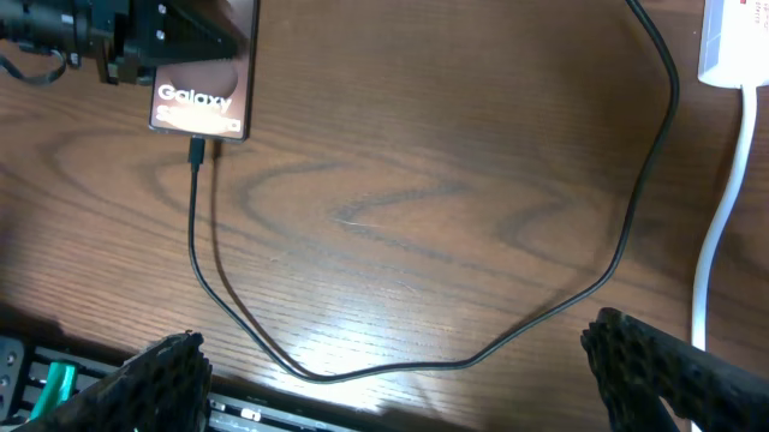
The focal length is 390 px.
Would panning the wrist camera slightly right bring the phone at [201, 89] nearer the image centre?
Answer: no
If the two objects switched spots, which would shift right in the camera's view, the white adapter at [735, 23] or the phone at [201, 89]?
Answer: the phone
